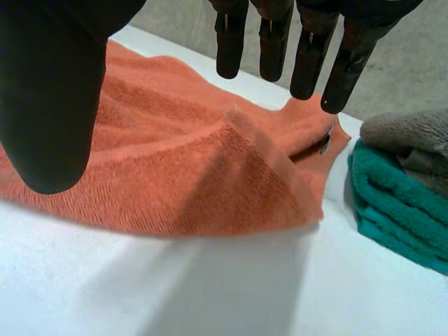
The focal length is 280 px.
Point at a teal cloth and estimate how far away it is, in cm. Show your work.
Position in the image: (400, 213)
Opposite edges: (382, 245), (416, 180)
Apparent span = √((416 − 382)² + (245 − 180)²) = 73 px
Actual span ≈ 6.6 cm
Depth = focal length × actual span / apparent span = 280 × 6.6 / 73 = 25.3 cm
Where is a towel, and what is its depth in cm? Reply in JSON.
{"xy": [197, 183], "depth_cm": 20.8}
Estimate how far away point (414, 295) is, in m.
0.215
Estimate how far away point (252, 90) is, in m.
0.550
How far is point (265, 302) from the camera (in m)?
0.175
